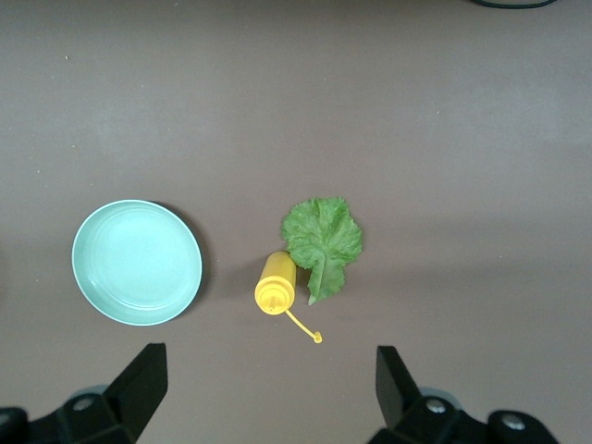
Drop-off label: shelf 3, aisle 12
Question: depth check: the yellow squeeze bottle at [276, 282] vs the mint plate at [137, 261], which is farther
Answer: The more distant is the mint plate.

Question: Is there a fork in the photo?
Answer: No, there is no fork in view.

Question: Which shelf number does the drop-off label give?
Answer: Shelf 3

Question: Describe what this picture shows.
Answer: A round turquoise plate, a small yellow squeeze bottle and a green leaf lie on a plain grey-brown surface, with black gripper parts at the bottom edge.

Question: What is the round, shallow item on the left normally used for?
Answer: It is normally used for serving or holding food.

